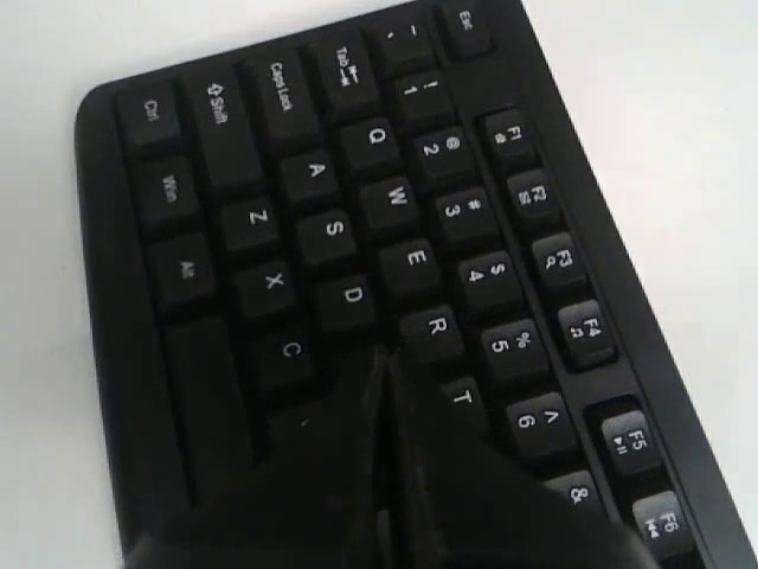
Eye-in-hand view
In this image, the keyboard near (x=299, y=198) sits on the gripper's left.
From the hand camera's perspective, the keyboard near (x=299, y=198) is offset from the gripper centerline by 3 centimeters up.
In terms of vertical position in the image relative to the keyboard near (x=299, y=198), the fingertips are further down.
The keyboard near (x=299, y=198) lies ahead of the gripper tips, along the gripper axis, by 5 centimeters.
